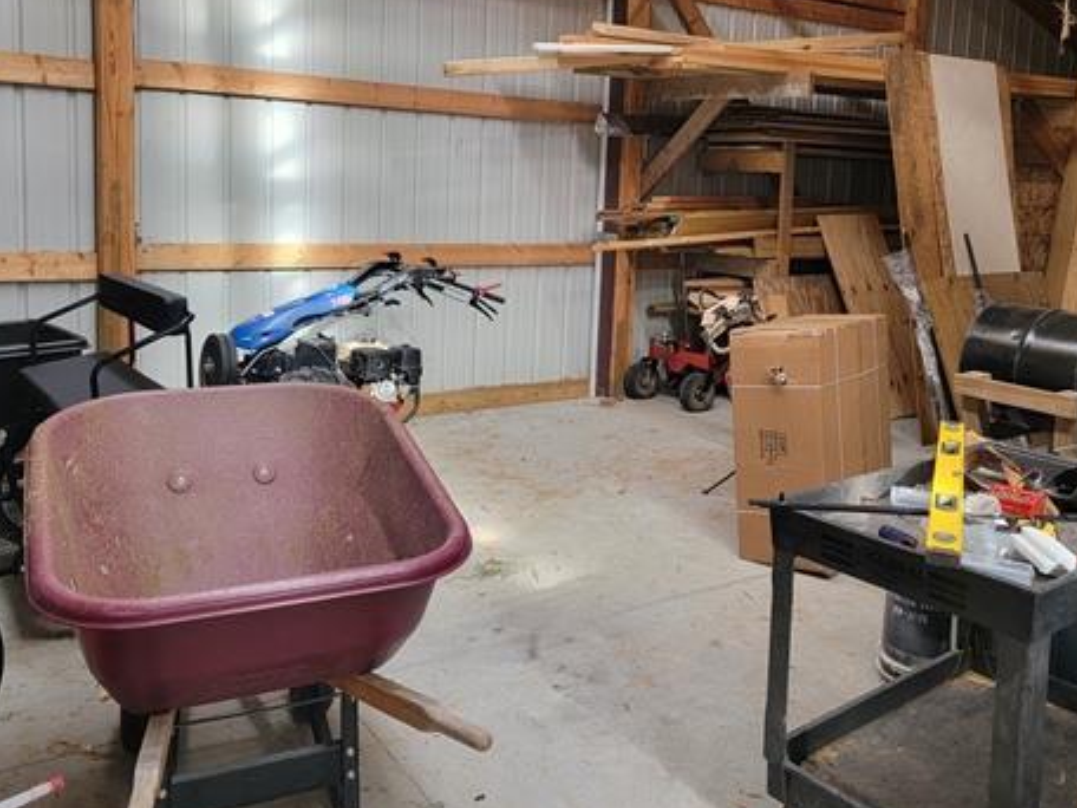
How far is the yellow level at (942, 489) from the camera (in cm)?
166.3
